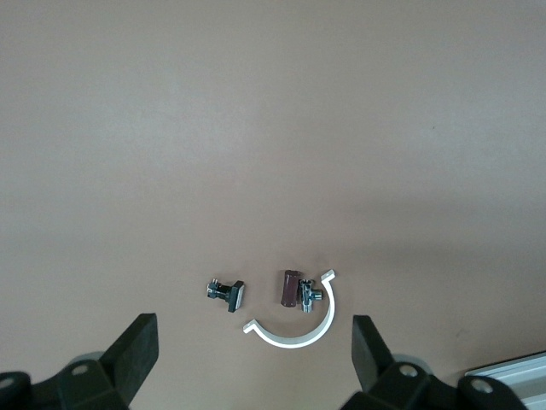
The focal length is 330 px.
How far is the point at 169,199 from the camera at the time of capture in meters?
0.60

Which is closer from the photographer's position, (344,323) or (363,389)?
(363,389)

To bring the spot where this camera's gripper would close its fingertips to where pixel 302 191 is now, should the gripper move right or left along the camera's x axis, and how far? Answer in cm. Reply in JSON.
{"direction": "right", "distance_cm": 5.8}

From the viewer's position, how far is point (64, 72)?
0.57 m

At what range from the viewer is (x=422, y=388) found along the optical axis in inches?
3.81

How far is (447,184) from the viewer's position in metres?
0.58

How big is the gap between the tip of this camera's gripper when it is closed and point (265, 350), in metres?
0.52

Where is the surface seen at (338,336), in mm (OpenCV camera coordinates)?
(119, 241, 625)

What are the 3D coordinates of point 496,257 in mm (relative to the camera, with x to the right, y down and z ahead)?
(399, 88, 593)

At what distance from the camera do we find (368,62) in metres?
0.55

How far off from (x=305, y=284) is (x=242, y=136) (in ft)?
0.94

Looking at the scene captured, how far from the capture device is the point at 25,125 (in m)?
0.59

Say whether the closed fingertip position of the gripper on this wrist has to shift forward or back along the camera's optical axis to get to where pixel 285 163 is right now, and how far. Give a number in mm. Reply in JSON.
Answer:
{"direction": "forward", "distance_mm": 418}

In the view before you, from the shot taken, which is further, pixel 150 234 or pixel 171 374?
pixel 171 374

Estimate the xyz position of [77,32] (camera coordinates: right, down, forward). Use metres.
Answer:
(-0.340, -0.300, 0.561)

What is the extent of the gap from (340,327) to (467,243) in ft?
0.91

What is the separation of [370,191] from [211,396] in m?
0.51

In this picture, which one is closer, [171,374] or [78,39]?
[78,39]

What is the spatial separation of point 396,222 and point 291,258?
0.20 metres

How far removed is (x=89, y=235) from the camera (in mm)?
614

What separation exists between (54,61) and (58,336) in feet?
1.69

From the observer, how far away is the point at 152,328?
0.14 metres

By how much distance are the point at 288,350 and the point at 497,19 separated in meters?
0.68

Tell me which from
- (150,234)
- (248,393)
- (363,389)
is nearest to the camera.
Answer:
(363,389)

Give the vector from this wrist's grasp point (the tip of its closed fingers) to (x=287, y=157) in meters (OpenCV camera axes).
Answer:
(0.032, -0.152, 0.416)

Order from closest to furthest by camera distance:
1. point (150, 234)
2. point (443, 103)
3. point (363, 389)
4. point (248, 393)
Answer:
1. point (363, 389)
2. point (443, 103)
3. point (150, 234)
4. point (248, 393)

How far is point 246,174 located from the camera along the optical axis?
1.926ft
